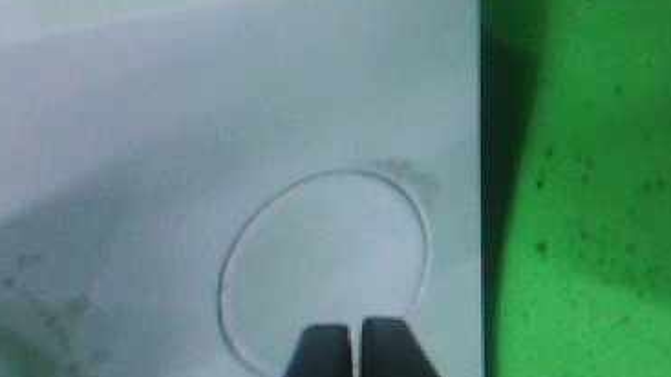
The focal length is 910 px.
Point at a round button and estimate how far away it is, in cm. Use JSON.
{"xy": [322, 240], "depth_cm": 14.0}
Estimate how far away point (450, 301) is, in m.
0.156
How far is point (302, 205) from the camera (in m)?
0.136
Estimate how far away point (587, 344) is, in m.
0.152
